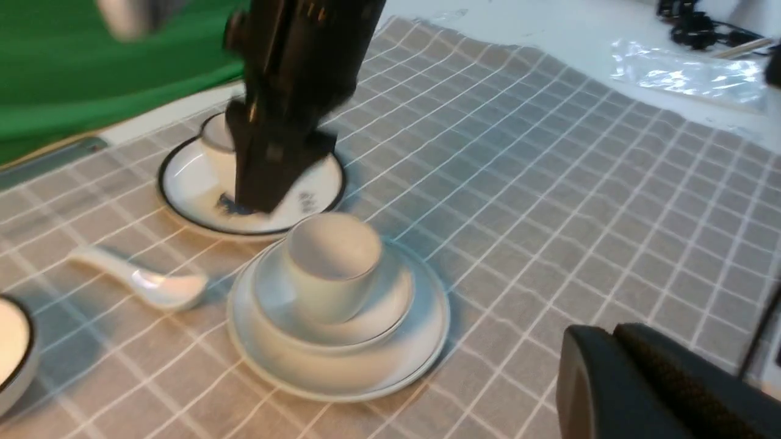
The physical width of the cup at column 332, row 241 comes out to 6.7 cm.
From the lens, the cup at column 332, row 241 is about 43.5 cm away.
